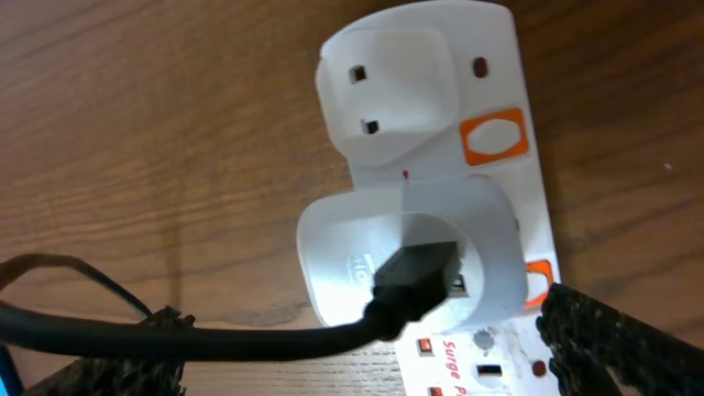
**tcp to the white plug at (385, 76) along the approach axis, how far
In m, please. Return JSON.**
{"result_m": 0.058}

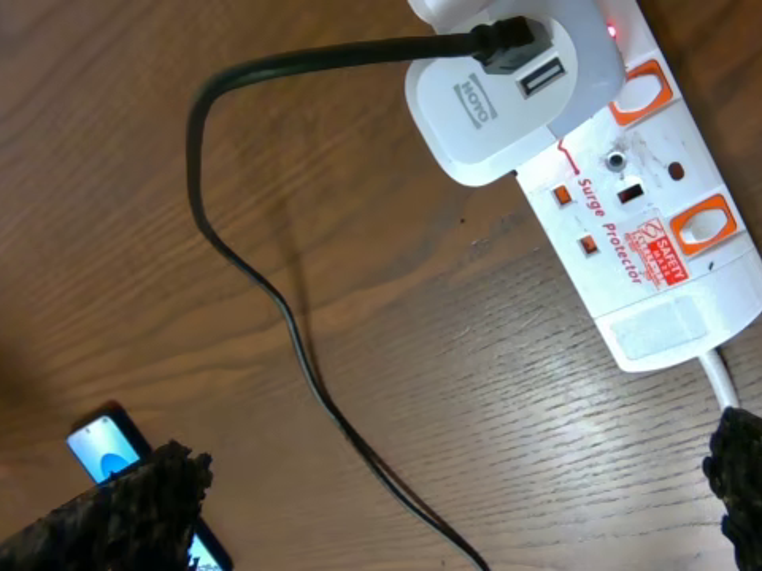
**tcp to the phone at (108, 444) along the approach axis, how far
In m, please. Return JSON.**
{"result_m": 0.226}

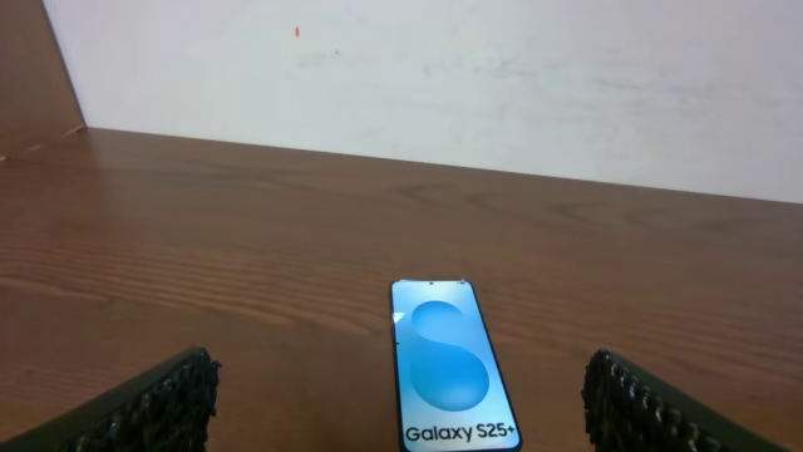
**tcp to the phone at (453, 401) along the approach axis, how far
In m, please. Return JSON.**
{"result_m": 0.121}

